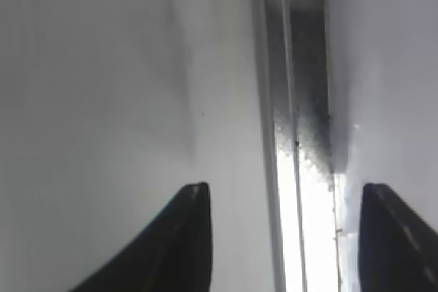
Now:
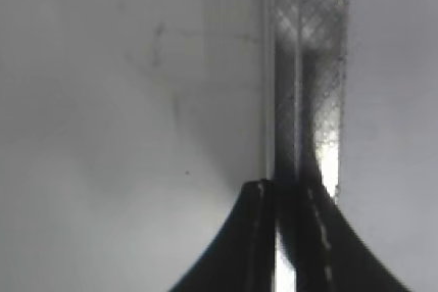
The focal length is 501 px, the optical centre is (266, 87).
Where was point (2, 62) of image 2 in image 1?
[47, 19]
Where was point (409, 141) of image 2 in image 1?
[395, 80]
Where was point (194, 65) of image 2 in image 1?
[202, 17]
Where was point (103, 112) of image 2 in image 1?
[129, 61]
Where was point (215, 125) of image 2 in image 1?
[224, 70]
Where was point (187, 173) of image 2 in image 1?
[202, 114]
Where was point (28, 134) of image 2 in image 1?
[69, 80]
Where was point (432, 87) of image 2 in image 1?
[412, 30]
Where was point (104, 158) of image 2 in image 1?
[132, 101]
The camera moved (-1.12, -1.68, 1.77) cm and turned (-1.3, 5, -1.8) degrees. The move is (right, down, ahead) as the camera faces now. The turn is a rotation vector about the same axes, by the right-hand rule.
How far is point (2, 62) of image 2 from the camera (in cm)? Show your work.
Match in image 1: (47, 19)
Lens distortion: small
Corrected for the turn = (47, 19) rotated by (1.3, -5, 1.8) degrees = (-6, -4)
Disparity in y = -4 − 62 = -66 px
Pixels from centre = -4 − 87 = -91 px
Depth = (focal length × move down − pixels from centre × move ahead) ÷ disparity = (501 × (-1.68) − (-91) × 1.77) ÷ (-66) = (-841.68 − (-161.07)) ÷ (-66) = -680.61 ÷ (-66) = 10.3 cm
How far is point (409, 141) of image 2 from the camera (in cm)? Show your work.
Match in image 1: (395, 80)
Lens distortion: small
Corrected for the turn = (395, 80) rotated by (1.3, -5, 1.8) degrees = (350, 72)
Disparity in y = 72 − 141 = -69 px
Pixels from centre = 72 − 87 = -15 px
Depth = (focal length × move down − pixels from centre × move ahead) ÷ disparity = (501 × (-1.68) − (-15) × 1.77) ÷ (-69) = (-841.68 − (-26.55)) ÷ (-69) = -815.13 ÷ (-69) = 11.8 cm
